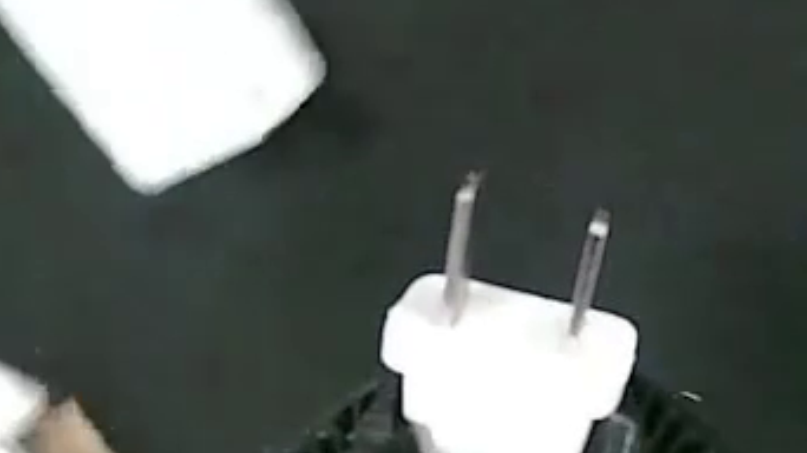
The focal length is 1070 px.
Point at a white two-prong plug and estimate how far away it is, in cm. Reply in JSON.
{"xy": [508, 371], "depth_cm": 11.8}
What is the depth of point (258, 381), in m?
0.22
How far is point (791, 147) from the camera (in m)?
0.17
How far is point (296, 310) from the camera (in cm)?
20.8
